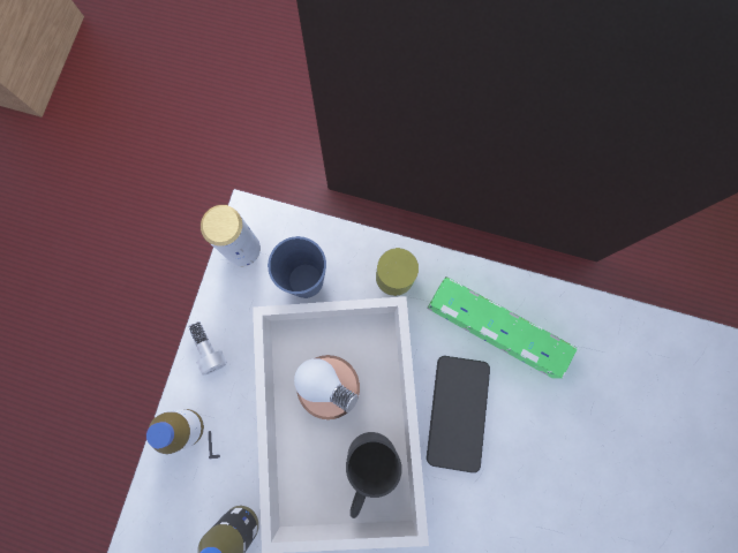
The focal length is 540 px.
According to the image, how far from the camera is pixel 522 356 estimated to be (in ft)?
2.404

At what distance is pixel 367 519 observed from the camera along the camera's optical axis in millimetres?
724

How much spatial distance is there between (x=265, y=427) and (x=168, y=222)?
49.49 inches

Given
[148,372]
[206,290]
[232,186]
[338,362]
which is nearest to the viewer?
[338,362]

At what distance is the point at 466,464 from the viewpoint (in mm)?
735

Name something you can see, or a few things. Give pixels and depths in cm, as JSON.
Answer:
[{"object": "bulb", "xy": [323, 385], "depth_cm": 66.9}, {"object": "cylinder", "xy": [397, 271], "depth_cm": 72.3}, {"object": "cup", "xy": [298, 266], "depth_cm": 78.4}, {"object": "bottle", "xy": [174, 431], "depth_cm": 65.5}]

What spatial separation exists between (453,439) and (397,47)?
2.126 feet

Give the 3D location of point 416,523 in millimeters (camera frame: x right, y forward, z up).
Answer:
(56, 660, -297)

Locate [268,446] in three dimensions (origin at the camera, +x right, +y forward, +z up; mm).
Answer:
(-127, 675, -214)

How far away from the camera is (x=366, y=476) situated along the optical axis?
0.730m

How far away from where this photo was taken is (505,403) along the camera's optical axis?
2.489 ft

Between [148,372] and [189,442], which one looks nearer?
[189,442]

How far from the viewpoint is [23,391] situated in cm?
164.1

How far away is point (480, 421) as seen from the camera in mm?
746

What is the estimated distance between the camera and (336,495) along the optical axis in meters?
0.729

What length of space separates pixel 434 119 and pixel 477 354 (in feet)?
1.897

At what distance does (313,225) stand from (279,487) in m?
0.371

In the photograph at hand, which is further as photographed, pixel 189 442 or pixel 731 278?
pixel 731 278
